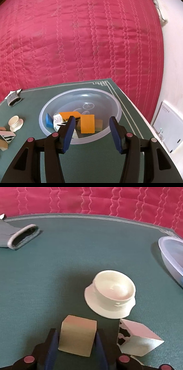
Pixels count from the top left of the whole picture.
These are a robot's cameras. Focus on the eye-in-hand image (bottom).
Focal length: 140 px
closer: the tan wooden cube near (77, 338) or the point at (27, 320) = The tan wooden cube near (77, 338).
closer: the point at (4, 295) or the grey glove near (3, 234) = The point at (4, 295).
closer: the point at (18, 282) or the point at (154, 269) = The point at (18, 282).
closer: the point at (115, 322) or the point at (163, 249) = The point at (115, 322).
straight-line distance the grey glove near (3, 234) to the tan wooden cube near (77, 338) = 0.247 metres.
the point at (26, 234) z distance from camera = 0.248 metres.
